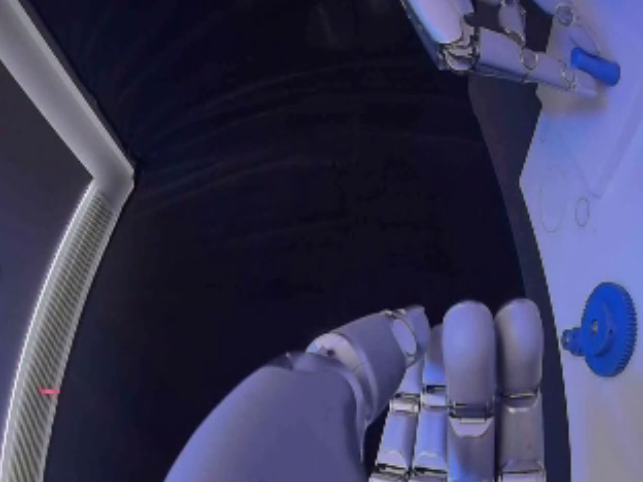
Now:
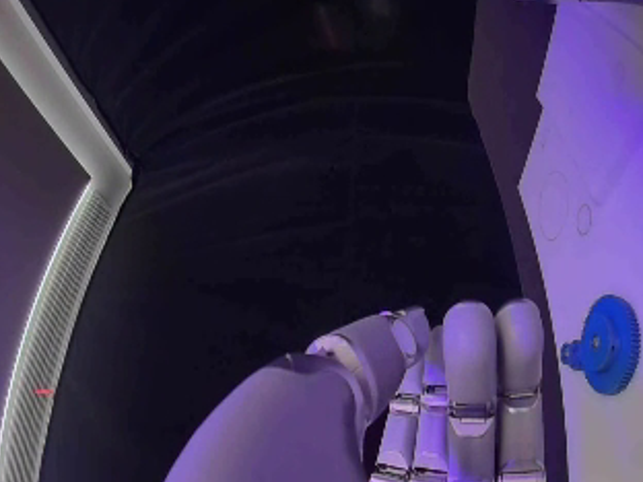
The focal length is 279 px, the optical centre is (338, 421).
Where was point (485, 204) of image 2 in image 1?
[485, 200]
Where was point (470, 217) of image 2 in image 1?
[471, 212]
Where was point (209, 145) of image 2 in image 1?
[210, 144]
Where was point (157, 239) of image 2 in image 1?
[159, 239]
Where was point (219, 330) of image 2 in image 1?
[223, 327]
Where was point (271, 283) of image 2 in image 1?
[274, 279]
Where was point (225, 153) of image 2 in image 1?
[227, 152]
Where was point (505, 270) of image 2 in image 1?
[507, 262]
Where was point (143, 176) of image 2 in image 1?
[145, 175]
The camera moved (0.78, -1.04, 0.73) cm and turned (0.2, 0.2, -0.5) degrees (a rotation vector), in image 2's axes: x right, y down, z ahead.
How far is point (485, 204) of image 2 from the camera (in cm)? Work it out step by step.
Match in image 1: (485, 200)
Lens distortion: too large to triangulate
Depth ≈ 62.2 cm
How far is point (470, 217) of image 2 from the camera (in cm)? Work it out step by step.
Match in image 1: (471, 212)
Lens distortion: too large to triangulate
Depth ≈ 62.5 cm
